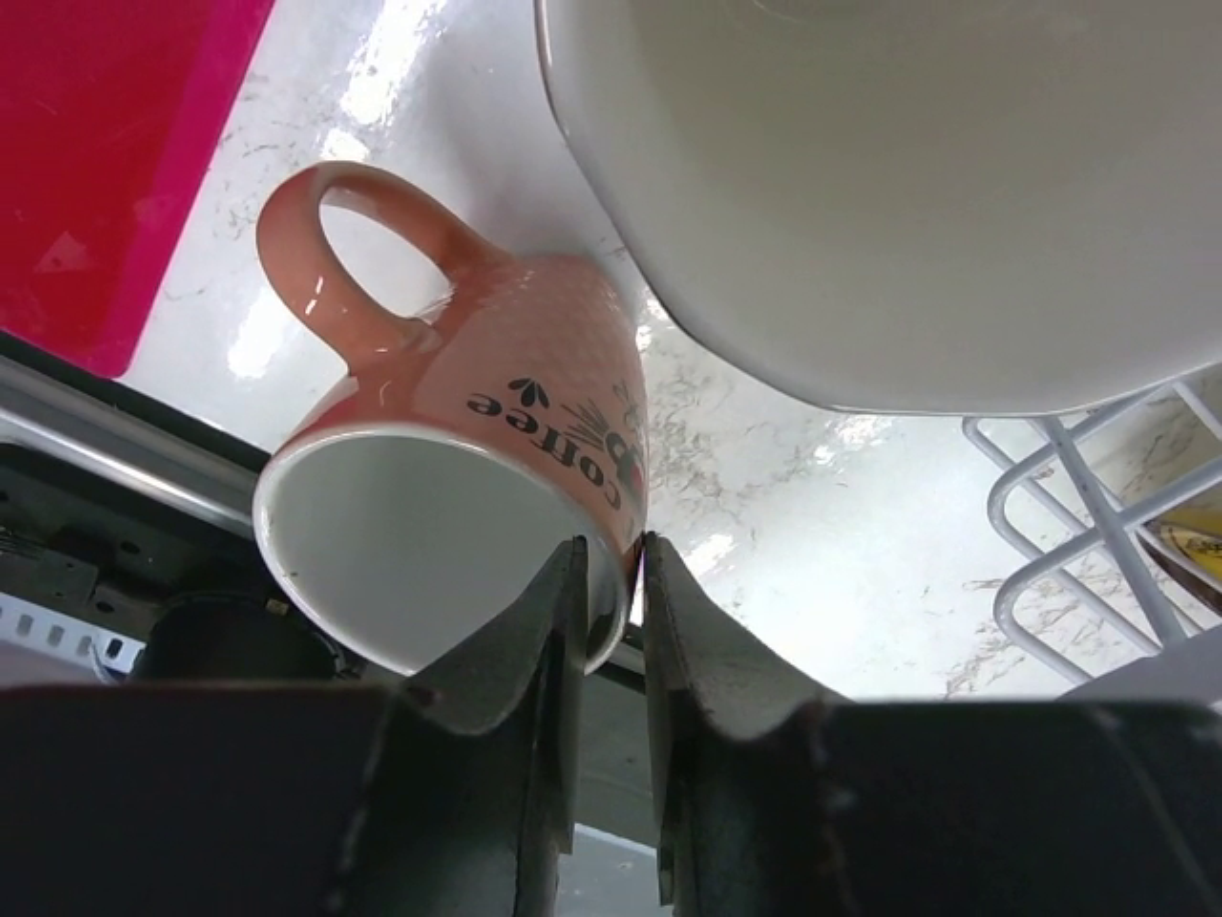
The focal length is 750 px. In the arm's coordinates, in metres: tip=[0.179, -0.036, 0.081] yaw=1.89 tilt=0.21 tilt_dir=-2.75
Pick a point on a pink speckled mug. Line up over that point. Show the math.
Pink speckled mug: at (478, 440)
Where the gripper would land: (613, 555)
Gap right in the picture ≈ -0.018 m
Gap up in the picture ≈ 0.040 m
Picture right, in the arm's axes = (cos(yaw), sin(yaw)) = (cos(1.89), sin(1.89)) = (-0.314, 0.949)
Picture up, in the arm's axes = (-sin(yaw), cos(yaw)) = (-0.949, -0.314)
Move = gap right × picture right + gap up × picture up = -0.018 × (-0.314, 0.949) + 0.040 × (-0.949, -0.314) = (-0.032, -0.030) m
New position = tip + move = (0.179, -0.036) + (-0.032, -0.030) = (0.147, -0.066) m
Distance to move = √((-0.032)² + (-0.030)²) = 0.044 m
Lined up before the move (within 0.02 m)? 0.044 ≥ 0.02, so no
